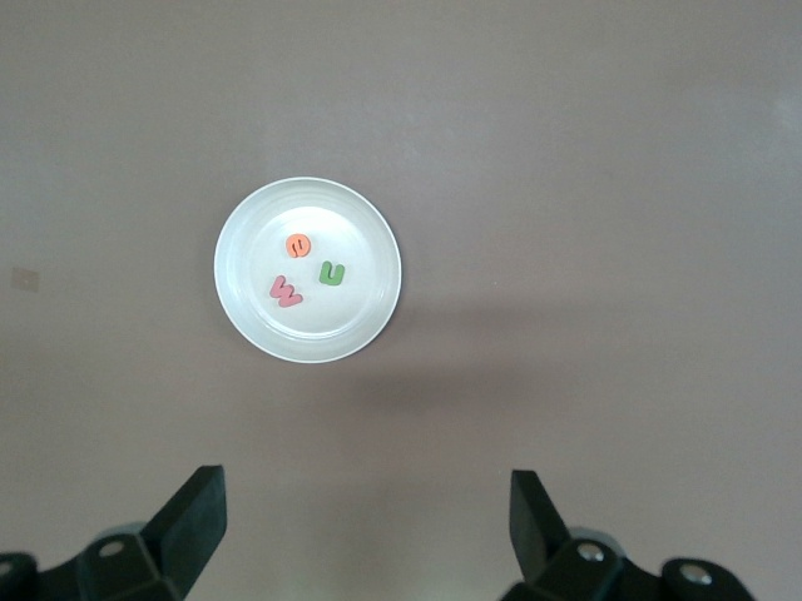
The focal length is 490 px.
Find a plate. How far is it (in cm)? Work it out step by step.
Pixel: (307, 257)
Edge pixels: (214, 270), (400, 270)
Apparent size = 400 − 214 = 186 px
True size ≈ 19.7 cm
Distance from the camera = focal length × true size / apparent size = 490 × 19.7 / 186 = 51.9 cm
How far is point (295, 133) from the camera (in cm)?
51.2
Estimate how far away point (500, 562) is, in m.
0.59
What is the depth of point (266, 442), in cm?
57.0
